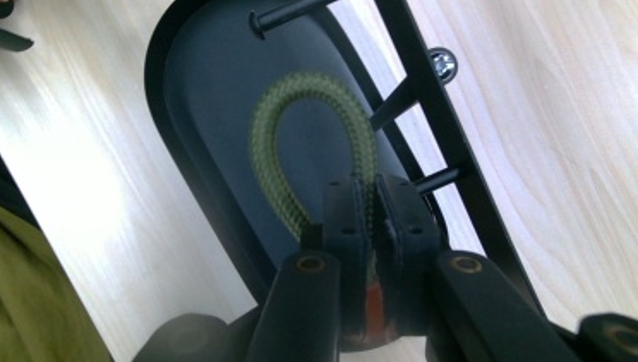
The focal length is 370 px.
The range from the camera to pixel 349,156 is two hundred ninety-six millimetres.
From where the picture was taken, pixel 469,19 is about two hundred ninety-three millimetres away.
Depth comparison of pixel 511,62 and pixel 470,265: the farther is pixel 511,62.
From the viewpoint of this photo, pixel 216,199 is three hundred four millimetres away.
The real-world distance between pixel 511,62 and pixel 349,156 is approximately one hundred fifty-two millimetres.
